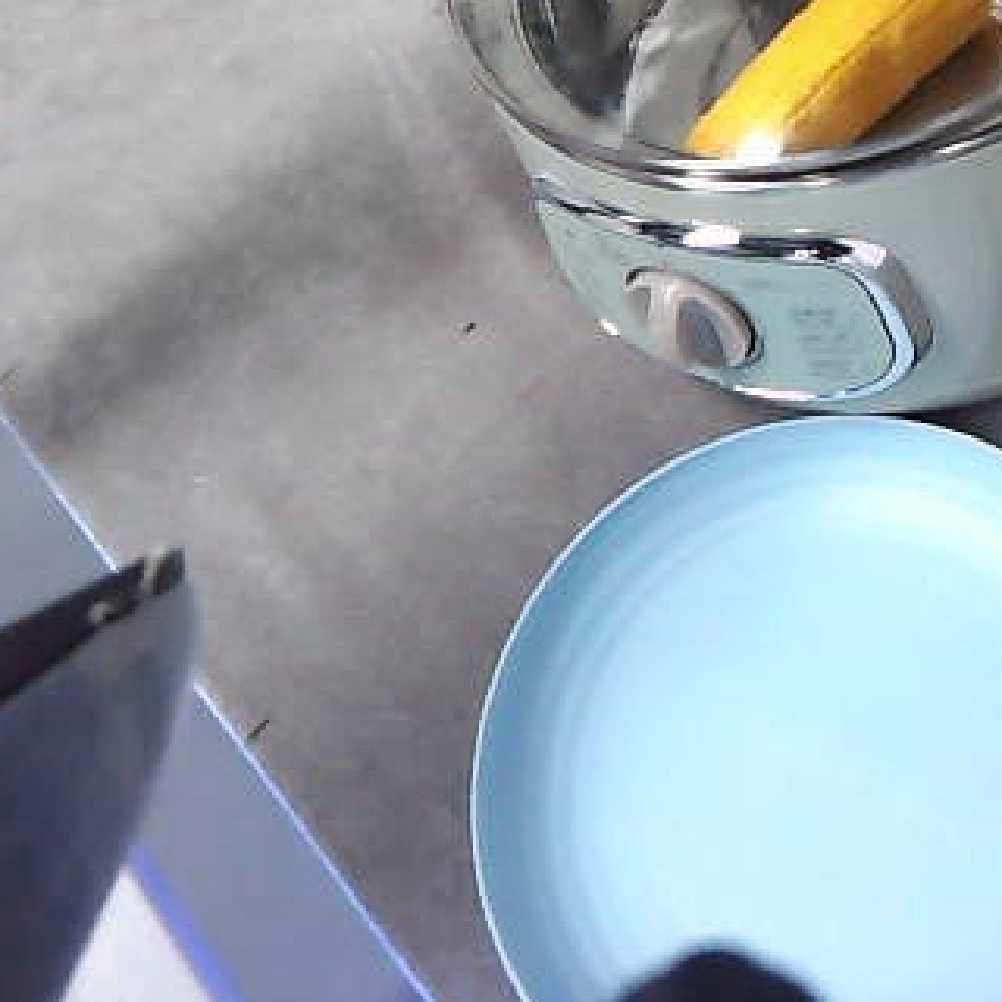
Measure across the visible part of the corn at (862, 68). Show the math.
True span: about 4.1 cm
Endpoints: (806, 9), (895, 102)
Span in the image = sqrt((895 - 806)^2 + (102 - 9)^2) = 129 px
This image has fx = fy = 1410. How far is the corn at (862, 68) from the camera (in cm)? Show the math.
Distance = focal length * true span / span in the image = 1410 * 4.1 / 129 = 44.8 cm
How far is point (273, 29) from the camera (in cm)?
66.6
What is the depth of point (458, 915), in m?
0.410
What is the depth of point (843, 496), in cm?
43.8
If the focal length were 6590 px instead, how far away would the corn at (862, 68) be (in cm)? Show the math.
Distance = focal length * true span / span in the image = 6590 * 4.1 / 129 = 209.4 cm
